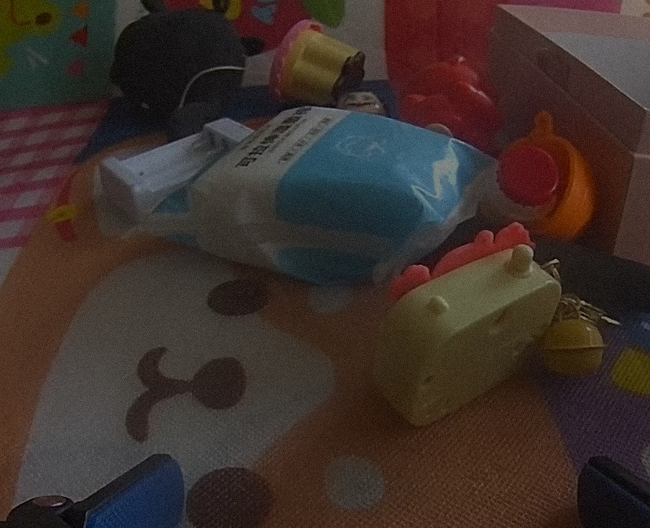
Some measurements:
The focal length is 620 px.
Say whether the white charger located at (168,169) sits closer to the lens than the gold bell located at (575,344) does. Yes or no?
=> No.
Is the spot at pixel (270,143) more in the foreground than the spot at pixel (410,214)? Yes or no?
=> No.
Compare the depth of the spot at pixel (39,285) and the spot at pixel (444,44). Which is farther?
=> The spot at pixel (444,44).
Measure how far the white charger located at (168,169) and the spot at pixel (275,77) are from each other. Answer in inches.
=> Approximately 4.2 in.
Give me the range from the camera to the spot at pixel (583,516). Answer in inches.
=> Approximately 5.0 in.
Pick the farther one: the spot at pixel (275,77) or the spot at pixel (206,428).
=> The spot at pixel (275,77).
